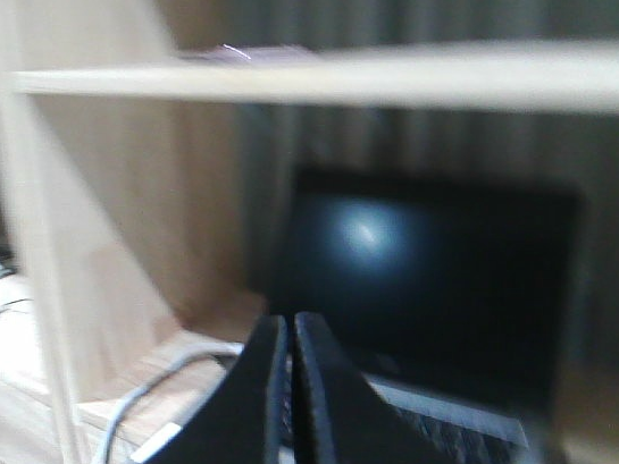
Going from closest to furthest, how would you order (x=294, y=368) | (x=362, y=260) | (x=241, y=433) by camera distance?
(x=241, y=433) → (x=294, y=368) → (x=362, y=260)

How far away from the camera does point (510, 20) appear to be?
0.59m

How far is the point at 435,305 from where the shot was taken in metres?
0.57

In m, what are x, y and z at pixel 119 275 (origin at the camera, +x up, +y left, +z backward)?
(-0.048, 0.209, -0.613)

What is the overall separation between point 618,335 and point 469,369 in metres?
0.19

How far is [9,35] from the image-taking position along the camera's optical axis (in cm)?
47.6

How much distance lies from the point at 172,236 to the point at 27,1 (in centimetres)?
30.0

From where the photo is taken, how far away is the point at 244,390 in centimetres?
8.4

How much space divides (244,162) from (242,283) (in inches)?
7.12

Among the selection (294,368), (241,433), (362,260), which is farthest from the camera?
(362,260)

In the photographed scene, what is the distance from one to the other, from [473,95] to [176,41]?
1.519 ft

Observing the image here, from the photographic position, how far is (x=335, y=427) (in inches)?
2.99

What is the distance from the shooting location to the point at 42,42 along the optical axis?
50.3 centimetres

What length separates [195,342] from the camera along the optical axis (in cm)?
67.5

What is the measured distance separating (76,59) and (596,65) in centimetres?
45.9

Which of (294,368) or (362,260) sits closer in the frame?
(294,368)

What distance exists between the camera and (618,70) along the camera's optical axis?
0.26 metres

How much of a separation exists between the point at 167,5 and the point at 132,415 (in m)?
0.45

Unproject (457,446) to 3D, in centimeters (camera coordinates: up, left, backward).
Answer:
(-17.6, -12.1, -47.4)

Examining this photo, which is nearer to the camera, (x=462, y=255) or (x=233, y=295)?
(x=462, y=255)

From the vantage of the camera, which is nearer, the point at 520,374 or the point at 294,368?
the point at 294,368

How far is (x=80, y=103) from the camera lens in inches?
21.52

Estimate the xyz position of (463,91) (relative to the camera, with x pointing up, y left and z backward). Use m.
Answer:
(0.073, -0.080, -0.291)
